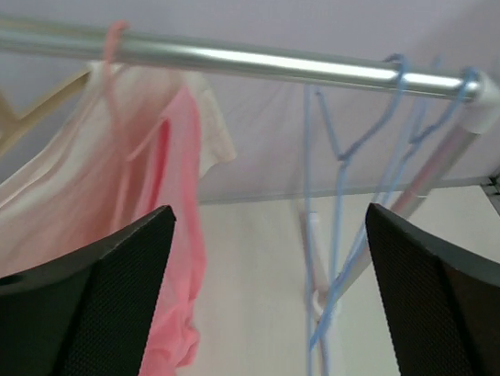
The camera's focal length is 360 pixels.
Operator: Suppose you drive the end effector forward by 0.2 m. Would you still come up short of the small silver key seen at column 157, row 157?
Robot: I don't see a small silver key.
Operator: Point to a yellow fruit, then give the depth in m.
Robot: I can't answer that: there isn't a yellow fruit in the photo.
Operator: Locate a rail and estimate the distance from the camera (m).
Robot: column 251, row 60, 0.209 m
